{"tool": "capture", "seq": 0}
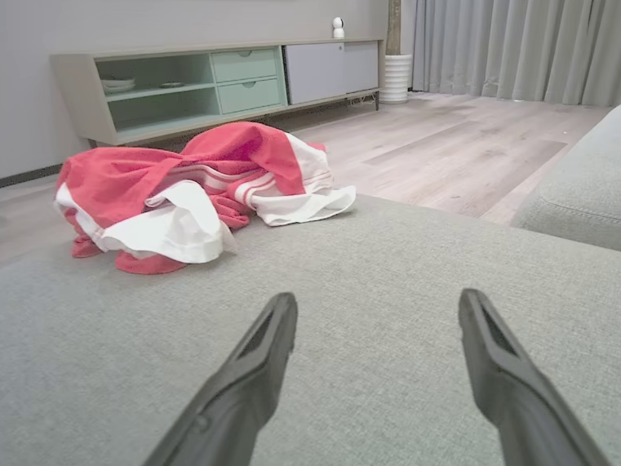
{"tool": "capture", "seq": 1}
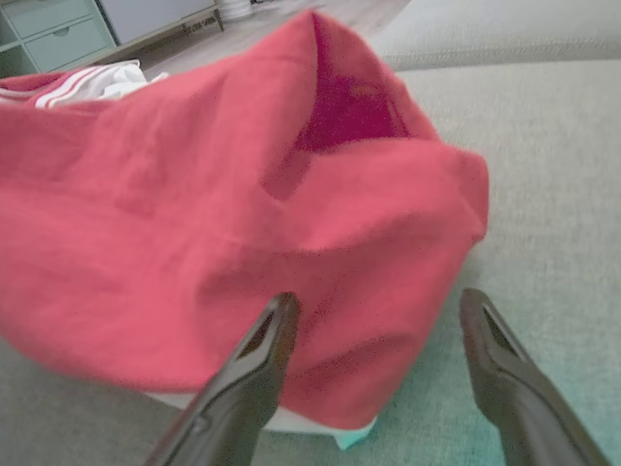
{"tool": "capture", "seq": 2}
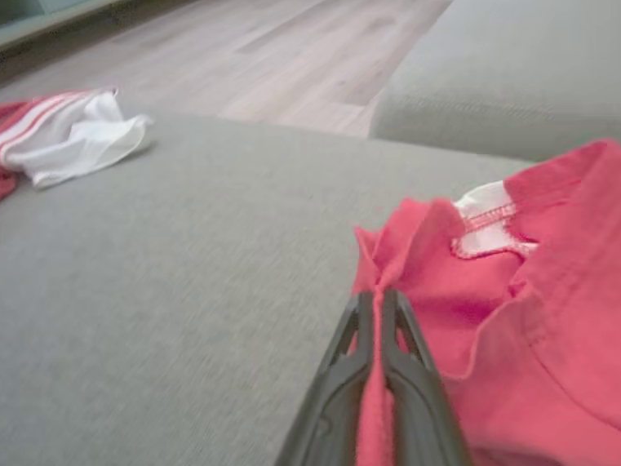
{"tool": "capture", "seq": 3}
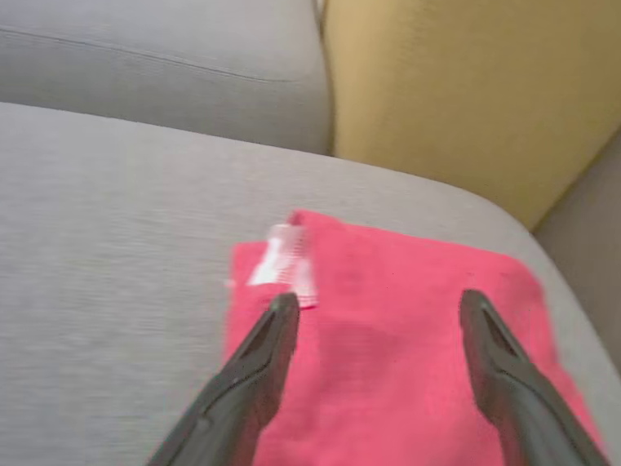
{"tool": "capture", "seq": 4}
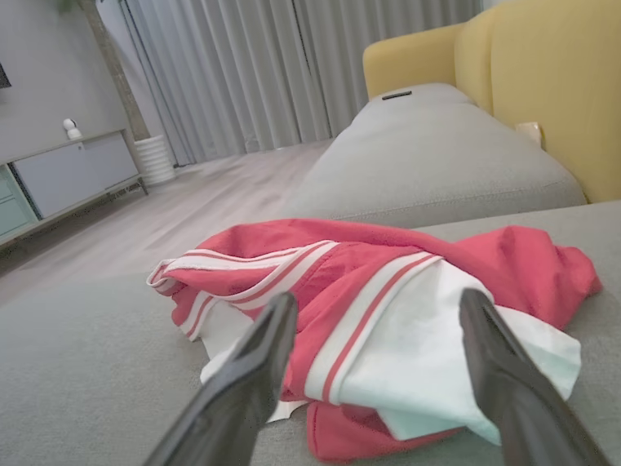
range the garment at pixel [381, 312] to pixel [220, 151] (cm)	425
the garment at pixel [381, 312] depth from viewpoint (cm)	21
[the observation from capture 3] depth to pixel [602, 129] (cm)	43
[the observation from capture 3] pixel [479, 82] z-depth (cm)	38
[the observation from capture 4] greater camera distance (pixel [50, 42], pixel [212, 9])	pixel [212, 9]
